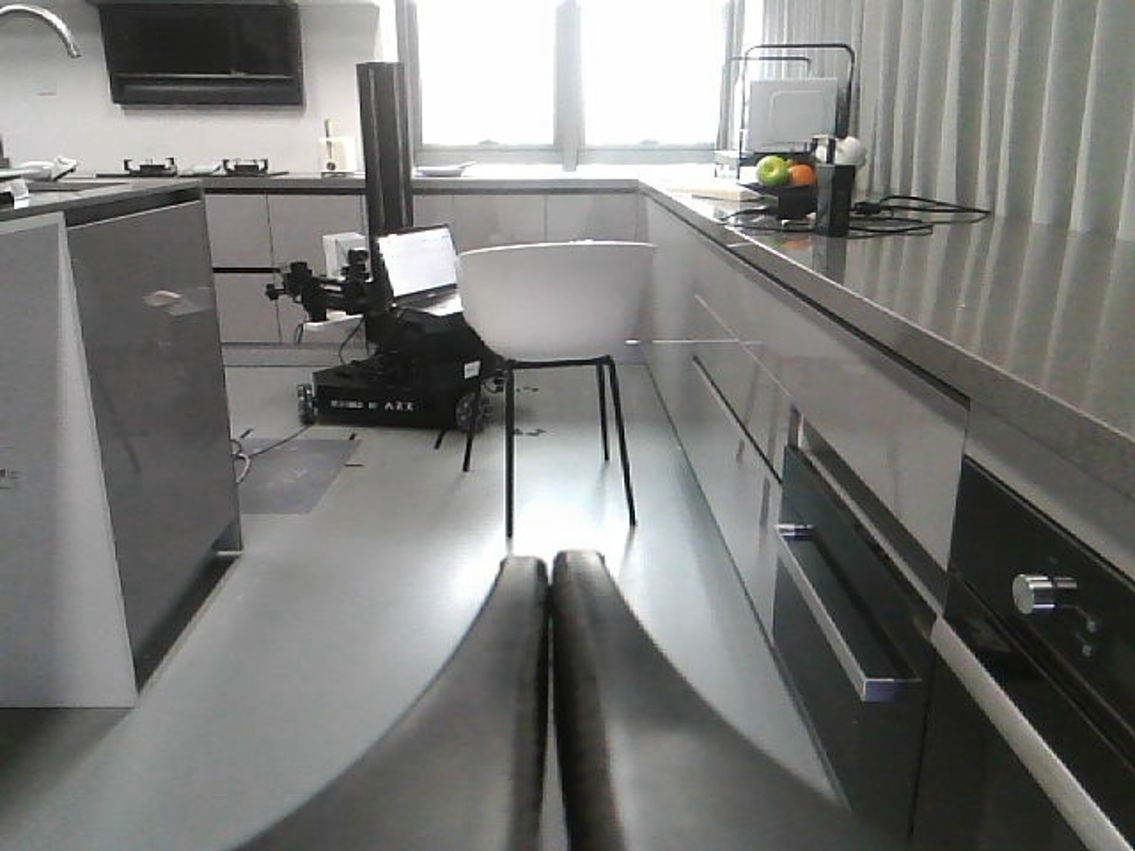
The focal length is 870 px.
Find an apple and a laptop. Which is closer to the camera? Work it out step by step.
Apple: at (774, 167), depth: about 211.9 cm
Laptop: at (419, 256), depth: about 313.9 cm
Comparison: 211.9 < 313.9
Closer to the camera: apple
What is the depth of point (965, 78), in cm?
178.2
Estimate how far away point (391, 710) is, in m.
1.59
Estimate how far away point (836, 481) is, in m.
1.24
